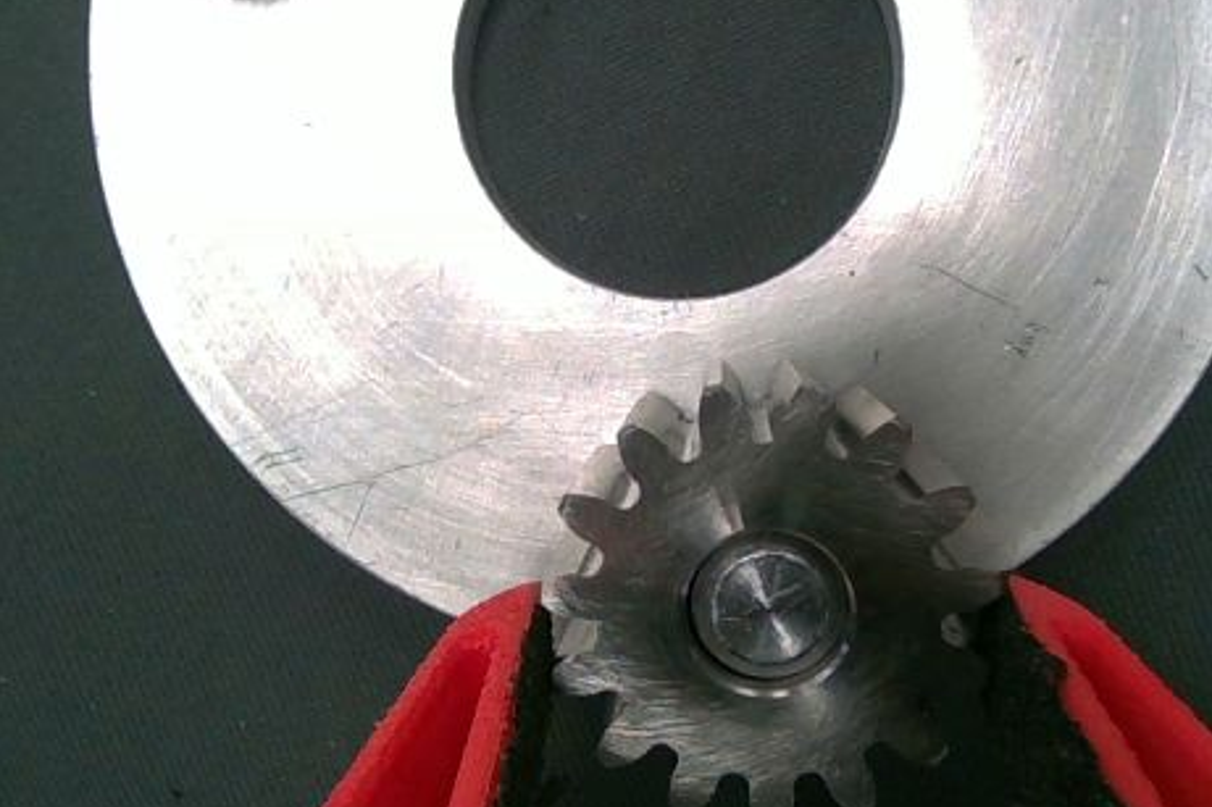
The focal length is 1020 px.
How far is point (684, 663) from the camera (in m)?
0.09
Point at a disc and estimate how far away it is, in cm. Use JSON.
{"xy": [1089, 230], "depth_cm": 11.2}
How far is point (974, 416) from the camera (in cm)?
11.4
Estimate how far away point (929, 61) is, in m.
0.11
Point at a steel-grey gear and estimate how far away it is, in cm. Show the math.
Location: (774, 611)
Endpoints: (581, 538), (961, 664)
Apparent span = √((961 - 581)² + (664 - 538)²) = 400 px
True span ≈ 3.5 cm
Depth = focal length · true span / apparent span = 1020 · 3.5 / 400 = 8.9 cm
